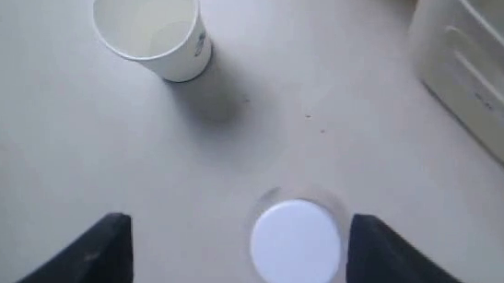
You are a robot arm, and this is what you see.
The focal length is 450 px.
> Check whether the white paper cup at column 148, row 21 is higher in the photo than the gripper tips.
Yes.
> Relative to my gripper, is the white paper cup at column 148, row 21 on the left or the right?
Left.
